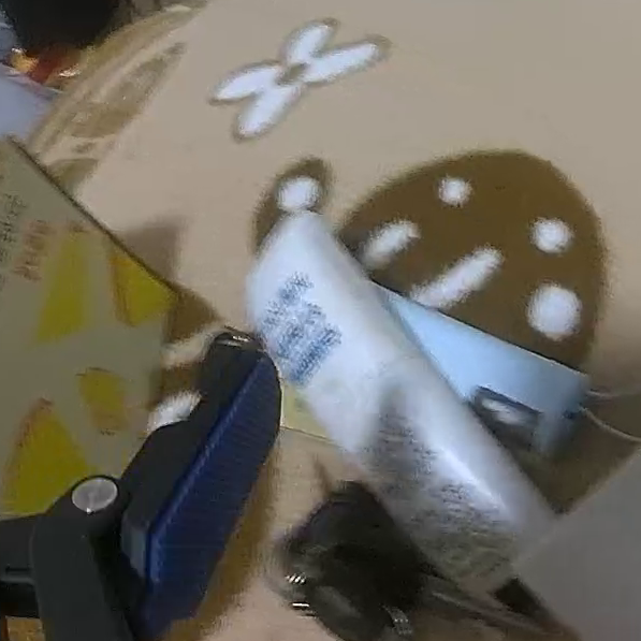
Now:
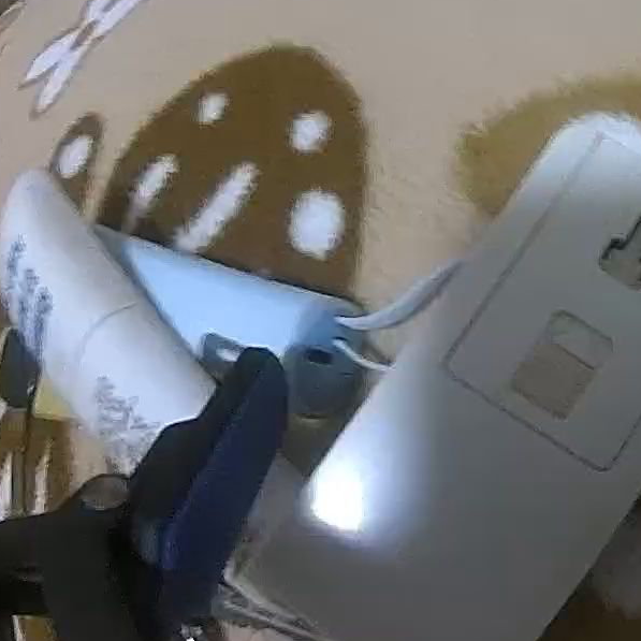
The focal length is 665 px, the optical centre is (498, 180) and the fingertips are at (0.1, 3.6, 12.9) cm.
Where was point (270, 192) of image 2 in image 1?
[512, 277]
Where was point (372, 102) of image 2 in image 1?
[608, 225]
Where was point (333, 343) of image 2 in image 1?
[580, 408]
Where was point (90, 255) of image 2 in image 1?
[371, 303]
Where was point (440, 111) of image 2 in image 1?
out of view
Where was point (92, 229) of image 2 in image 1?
[366, 280]
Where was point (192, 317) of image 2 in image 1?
[465, 371]
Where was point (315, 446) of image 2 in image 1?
[563, 486]
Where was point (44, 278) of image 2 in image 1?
[332, 316]
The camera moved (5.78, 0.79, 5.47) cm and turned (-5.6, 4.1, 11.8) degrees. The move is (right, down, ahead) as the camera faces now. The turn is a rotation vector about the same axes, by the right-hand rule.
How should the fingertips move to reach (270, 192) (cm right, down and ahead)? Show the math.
Same point in image 1: (512, 277)
Lens distortion: small
Without the rotation = (512, 277) rotated by (5.6, -4.1, -11.8) degrees = (478, 212)
Disparity in x = 478 - 270 = 208 px
Pixels from centre = 478 - 498 = -20 px
Depth = (focal length · move right - pixels from centre · move ahead) / disparity = (665 · 5.78 - (-20) · 5.47) / 208 = (3843.7 - (-109.4)) / 208 = 3953.1 / 208 = 19.0 cm
Right of the camera ≈ -6.8 cm
Down from the camera ≈ 0.4 cm
Offset = (right, down, depth) - fingertips = (-6.8, 0.4, 19.0) - (0.1, 3.6, 12.9) = (-6.9, -3.2, 6.1) cm
Between the fingers? no
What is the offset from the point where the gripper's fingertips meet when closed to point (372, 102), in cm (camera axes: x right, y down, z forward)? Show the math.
Same point in image 1: (608, 225)
Lens distortion: small
Without the rotation = (608, 225) rotated by (5.6, -4.1, -11.8) degrees = (560, 142)
Disparity in x = 560 - 372 = 188 px
Pixels from centre = 560 - 498 = 62 px
Depth = (focal length · move right - pixels from centre · move ahead) / disparity = (665 · 5.78 - 62 · 5.47) / 188 = (3843.7 - 339.14) / 188 = 3504.56 / 188 = 18.6 cm
Right of the camera = (x - centre x) · depth / focal length = (372 - 498) · 18.6 / 665 = -3.5 cm
Down from the camera = (y - centre y) · depth / focal length = (102 - 180) · 18.6 / 665 = -2.2 cm
Offset = (right, down, depth) - fingertips = (-3.5, -2.2, 18.6) - (0.1, 3.6, 12.9) = (-3.6, -5.8, 5.7) cm
Between the fingers? no
